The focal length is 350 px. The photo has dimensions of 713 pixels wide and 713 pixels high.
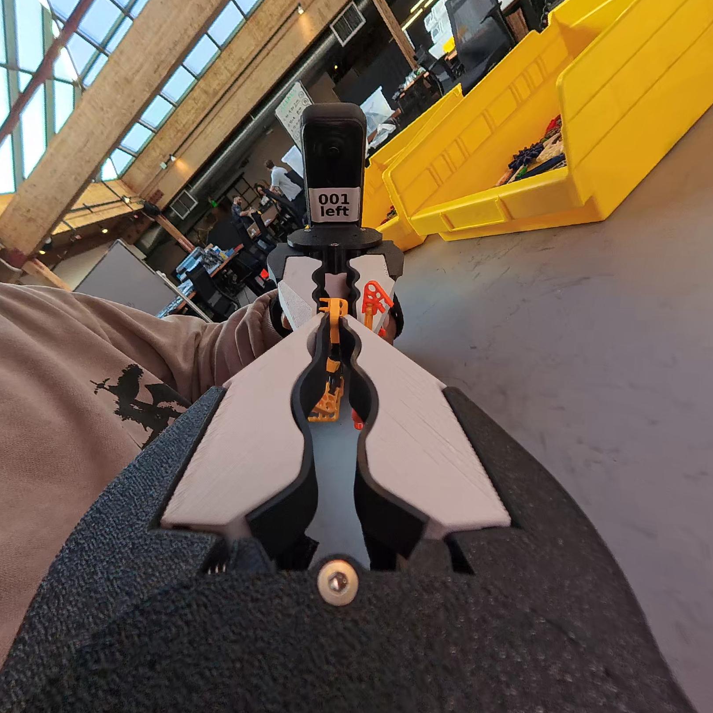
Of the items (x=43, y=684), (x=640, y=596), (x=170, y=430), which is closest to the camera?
(x=43, y=684)

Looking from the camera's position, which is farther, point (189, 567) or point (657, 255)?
point (657, 255)

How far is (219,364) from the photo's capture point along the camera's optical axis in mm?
398

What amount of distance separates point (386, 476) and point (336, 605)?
0.084ft

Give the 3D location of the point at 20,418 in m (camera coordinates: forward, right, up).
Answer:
(0.248, -0.248, -0.046)

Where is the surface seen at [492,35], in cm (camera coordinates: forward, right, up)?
(288.1, 106.6, 254.3)

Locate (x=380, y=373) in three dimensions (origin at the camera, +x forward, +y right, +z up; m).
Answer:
(0.103, 0.007, -0.005)

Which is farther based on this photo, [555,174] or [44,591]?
[555,174]

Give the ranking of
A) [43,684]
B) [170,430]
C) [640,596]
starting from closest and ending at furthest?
1. [43,684]
2. [170,430]
3. [640,596]

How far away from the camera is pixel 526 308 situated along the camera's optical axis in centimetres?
25.0

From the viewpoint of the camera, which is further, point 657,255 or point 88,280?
point 88,280

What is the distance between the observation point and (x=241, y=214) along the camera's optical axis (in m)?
4.692

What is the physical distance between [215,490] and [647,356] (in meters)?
0.194

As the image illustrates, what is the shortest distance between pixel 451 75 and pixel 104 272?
3.689 metres

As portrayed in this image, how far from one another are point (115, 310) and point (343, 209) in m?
0.292

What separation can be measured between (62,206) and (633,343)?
625.9 centimetres

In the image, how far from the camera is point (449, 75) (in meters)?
3.556

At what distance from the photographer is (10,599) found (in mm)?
184

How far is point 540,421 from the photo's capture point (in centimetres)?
18.2

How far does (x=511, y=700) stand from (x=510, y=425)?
16.2cm

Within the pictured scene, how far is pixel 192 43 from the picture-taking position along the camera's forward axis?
3986mm

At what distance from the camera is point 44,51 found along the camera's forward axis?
14.229ft

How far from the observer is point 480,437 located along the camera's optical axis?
0.083 meters
